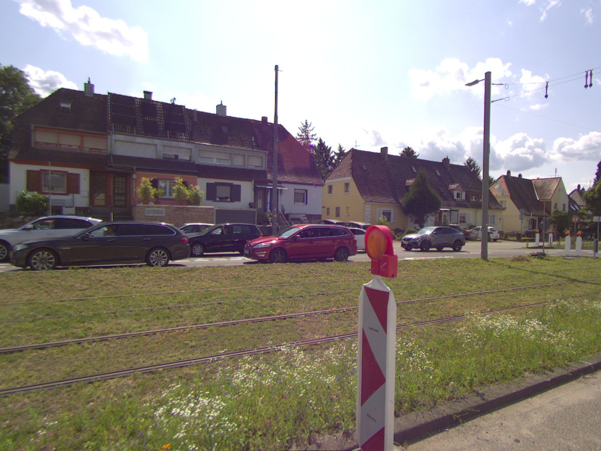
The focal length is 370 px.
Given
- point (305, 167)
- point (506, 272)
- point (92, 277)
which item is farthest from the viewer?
point (305, 167)

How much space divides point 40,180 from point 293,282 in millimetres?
23276

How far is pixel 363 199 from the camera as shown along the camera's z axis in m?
37.3

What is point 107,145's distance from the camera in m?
27.3

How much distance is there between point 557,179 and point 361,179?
3933 cm

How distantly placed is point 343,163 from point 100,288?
3492cm

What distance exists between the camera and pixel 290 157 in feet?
116

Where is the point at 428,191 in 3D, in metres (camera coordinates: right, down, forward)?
(13.14, -3.31, 37.36)

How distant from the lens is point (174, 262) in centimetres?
1298

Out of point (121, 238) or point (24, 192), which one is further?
point (24, 192)

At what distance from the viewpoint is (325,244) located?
1471 cm

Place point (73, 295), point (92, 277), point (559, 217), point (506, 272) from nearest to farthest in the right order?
point (73, 295) → point (92, 277) → point (506, 272) → point (559, 217)

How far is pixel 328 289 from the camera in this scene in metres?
8.84

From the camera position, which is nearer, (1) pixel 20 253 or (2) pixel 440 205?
(1) pixel 20 253

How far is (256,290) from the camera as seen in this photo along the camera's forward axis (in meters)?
8.74

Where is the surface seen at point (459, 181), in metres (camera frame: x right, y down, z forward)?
(20.99, -5.61, 47.95)

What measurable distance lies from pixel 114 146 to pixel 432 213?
32910mm

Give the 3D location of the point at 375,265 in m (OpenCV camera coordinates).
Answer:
(0.44, 0.22, 2.11)

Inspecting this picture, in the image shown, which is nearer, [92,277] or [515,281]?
[92,277]

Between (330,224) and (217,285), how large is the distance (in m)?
7.08

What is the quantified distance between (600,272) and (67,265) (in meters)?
18.3

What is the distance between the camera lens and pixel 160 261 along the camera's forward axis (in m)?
12.1

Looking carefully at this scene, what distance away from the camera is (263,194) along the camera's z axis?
32475mm
